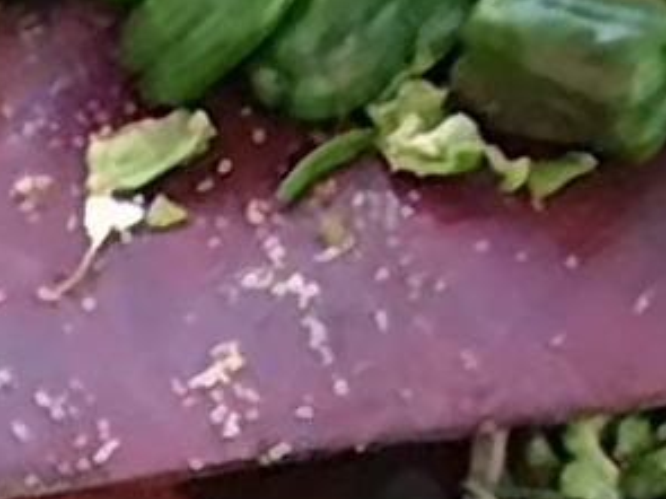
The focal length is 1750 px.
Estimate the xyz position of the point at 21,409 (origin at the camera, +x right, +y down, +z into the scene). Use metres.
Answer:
(-0.148, 0.076, 0.820)

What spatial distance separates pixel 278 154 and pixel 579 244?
17.1 cm

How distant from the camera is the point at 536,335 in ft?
2.909

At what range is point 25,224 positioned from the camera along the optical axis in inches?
36.19

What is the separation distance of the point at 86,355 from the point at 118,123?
0.614 ft

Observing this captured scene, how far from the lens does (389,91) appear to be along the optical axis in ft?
3.297

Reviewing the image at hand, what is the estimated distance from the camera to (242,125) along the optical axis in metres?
0.978

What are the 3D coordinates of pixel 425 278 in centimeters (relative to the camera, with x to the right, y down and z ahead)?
(4.7, 1.5, 91.5)

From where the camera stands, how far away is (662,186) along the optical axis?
966 millimetres

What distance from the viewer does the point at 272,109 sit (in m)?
0.974

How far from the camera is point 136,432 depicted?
32.35 inches

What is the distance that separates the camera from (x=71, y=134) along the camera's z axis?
3.209ft

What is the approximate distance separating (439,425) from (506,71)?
0.685ft

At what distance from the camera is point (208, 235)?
3.033 ft

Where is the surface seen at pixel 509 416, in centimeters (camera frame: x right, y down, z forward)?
(8.7, 8.3, 88.2)
